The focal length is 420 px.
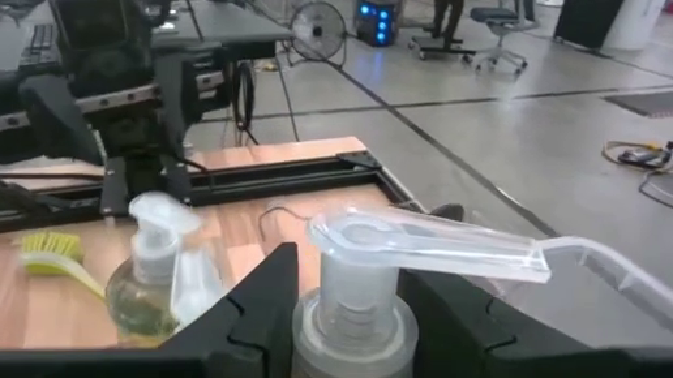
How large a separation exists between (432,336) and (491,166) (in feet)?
10.192

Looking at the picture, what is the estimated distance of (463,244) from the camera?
0.277 ft

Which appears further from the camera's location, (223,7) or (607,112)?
(607,112)

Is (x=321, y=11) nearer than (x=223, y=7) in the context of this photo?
No

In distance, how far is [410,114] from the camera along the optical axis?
375.2 centimetres

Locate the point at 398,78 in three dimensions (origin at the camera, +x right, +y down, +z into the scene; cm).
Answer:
(66.6, -119.9, 465.3)

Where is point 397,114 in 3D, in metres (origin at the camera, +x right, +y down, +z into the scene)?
(0.522, -0.654, 3.734)

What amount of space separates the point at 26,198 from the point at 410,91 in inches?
158.15

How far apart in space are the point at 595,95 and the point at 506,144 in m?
1.924

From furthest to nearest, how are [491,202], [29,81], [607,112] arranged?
[607,112], [491,202], [29,81]

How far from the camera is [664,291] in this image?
346 millimetres

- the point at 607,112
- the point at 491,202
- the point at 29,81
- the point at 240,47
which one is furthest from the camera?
the point at 607,112

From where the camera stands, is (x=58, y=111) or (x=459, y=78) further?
(x=459, y=78)

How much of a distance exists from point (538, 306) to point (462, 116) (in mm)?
3617

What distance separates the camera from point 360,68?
193.70 inches

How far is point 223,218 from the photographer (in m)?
0.632

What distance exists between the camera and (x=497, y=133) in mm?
3501

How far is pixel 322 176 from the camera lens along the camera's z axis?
2.441 ft

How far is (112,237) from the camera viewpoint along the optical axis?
567 mm

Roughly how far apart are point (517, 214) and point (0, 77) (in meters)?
2.528

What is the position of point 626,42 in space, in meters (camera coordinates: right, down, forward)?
(3.745, -1.901, 5.713)

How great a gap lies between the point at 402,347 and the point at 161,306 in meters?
0.179

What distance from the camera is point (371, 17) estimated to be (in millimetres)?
5539
